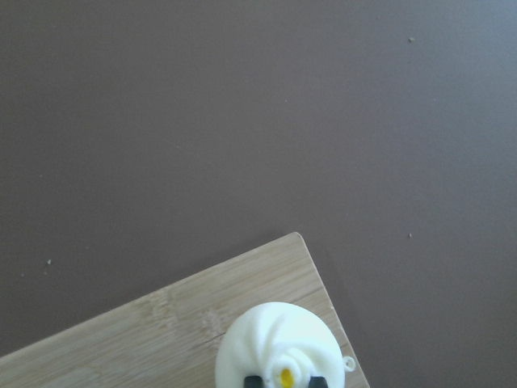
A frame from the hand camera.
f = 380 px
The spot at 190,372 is 0.7 in above the table.
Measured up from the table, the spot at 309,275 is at 0.7 in.
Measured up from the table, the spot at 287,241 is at 0.6 in.
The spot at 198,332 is 0.7 in above the table.
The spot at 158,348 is 0.7 in above the table.
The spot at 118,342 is 0.7 in above the table.
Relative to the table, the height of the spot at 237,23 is 0.0 in.
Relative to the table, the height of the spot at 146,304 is 0.7 in.
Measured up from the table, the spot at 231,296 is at 0.7 in.
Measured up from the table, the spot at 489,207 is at 0.0 in.
